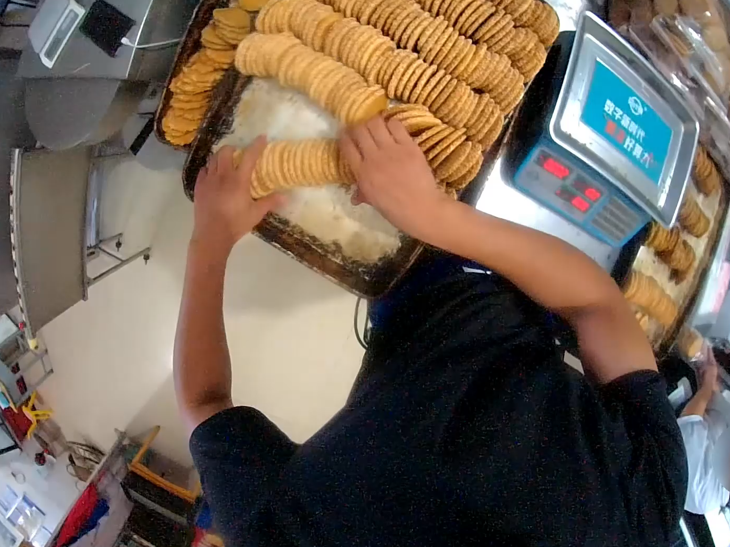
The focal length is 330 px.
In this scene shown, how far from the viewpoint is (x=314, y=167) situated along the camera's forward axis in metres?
0.44

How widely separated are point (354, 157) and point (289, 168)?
0.351 feet

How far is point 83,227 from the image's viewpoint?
3.118 feet

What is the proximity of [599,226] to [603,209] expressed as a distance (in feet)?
0.15

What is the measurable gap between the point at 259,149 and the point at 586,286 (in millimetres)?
470

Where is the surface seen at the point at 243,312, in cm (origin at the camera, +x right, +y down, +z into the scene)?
(-59.6, 19.8, 151.7)

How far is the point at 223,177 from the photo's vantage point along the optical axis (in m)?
0.41

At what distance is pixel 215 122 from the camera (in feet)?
1.49

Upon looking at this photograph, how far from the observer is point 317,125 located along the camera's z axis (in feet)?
1.57

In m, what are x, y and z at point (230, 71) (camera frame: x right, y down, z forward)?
(-0.213, -0.326, 0.417)

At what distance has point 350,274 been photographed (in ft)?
1.81

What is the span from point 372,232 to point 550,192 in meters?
0.35

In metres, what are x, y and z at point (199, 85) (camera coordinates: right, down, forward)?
(-0.278, -0.320, 0.432)

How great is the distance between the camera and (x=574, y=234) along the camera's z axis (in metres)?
0.59

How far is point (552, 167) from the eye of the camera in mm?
480

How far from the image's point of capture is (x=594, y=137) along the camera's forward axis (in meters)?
0.41
